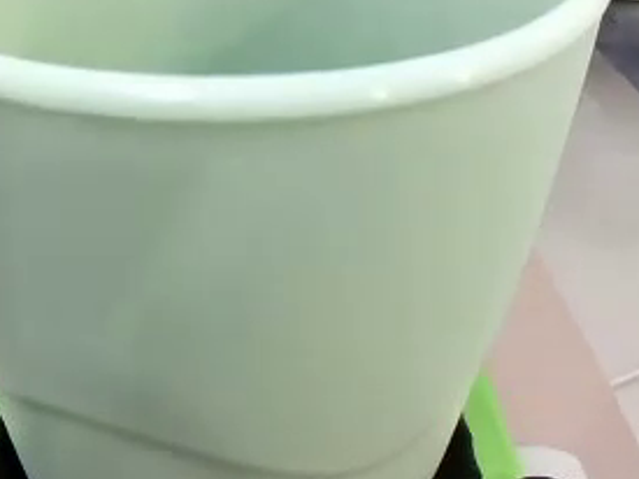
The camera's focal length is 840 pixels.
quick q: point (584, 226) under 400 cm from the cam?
Yes.
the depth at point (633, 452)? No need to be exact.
23 cm.
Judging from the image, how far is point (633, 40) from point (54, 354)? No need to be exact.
250 cm.
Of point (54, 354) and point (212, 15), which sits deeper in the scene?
Point (212, 15).
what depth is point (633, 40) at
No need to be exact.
231 cm.
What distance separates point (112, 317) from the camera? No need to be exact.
7 cm.
